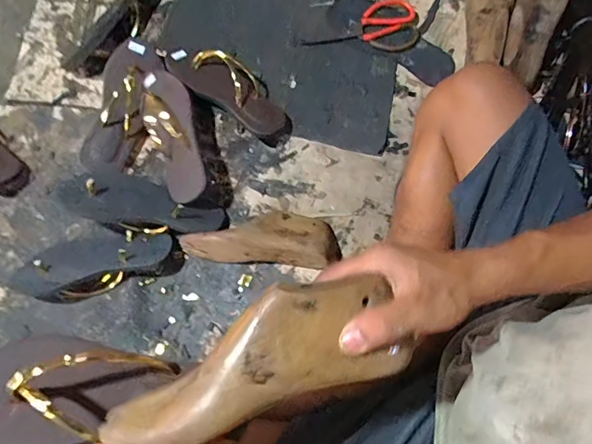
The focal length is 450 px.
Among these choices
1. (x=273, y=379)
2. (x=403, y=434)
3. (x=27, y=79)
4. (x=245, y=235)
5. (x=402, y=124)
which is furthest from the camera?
(x=27, y=79)

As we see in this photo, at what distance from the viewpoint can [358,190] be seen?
2.464ft

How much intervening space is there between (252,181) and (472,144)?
379mm

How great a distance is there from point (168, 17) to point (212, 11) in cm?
8.2

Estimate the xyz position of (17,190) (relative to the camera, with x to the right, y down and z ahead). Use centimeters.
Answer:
(-46.5, -5.3, 80.2)

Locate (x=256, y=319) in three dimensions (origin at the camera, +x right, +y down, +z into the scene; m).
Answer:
(-0.028, 0.070, 0.327)

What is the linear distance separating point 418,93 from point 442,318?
54.3 cm

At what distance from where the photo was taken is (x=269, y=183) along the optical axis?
0.769 m

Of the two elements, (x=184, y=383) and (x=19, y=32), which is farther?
(x=19, y=32)

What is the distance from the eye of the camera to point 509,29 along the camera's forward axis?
0.690 meters

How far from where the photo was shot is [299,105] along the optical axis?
78.9 centimetres

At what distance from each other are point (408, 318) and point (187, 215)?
49.3 centimetres

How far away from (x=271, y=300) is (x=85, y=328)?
51.2cm

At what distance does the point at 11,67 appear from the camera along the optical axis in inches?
34.38

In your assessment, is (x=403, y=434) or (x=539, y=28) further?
(x=539, y=28)

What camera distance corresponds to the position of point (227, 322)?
721 mm

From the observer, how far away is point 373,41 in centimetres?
77.8

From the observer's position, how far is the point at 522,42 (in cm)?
68.9

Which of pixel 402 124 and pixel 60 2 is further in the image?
pixel 60 2

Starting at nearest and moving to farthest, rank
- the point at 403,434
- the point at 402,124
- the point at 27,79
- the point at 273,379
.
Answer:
the point at 273,379 < the point at 403,434 < the point at 402,124 < the point at 27,79

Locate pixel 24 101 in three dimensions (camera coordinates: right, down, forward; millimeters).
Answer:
(-479, -215, 848)

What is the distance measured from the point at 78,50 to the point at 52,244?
348 millimetres

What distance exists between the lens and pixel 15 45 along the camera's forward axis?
2.919 feet
